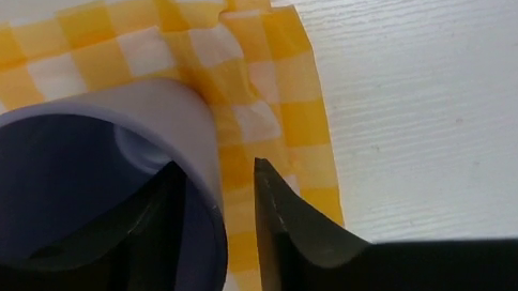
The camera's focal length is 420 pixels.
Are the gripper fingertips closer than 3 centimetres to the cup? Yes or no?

no

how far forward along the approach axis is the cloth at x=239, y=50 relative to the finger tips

The cloth: 7.3 centimetres.

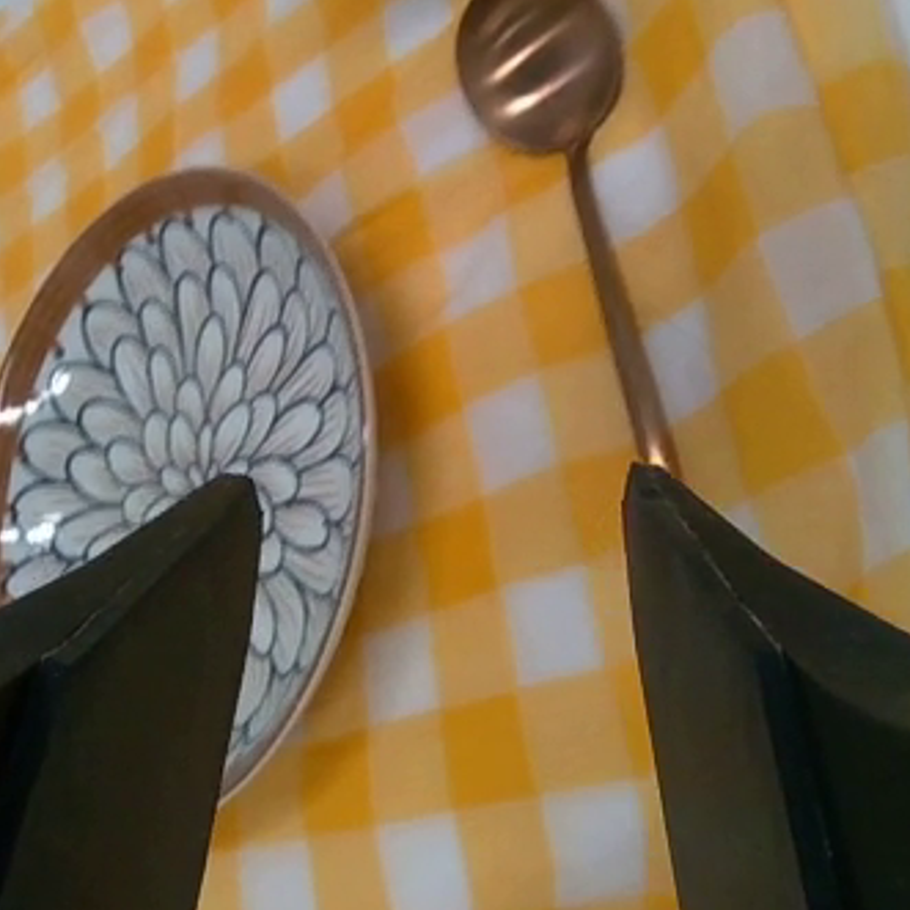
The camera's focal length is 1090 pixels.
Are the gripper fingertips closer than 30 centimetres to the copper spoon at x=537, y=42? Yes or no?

yes

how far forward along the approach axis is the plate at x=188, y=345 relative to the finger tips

The plate: 16.5 centimetres.

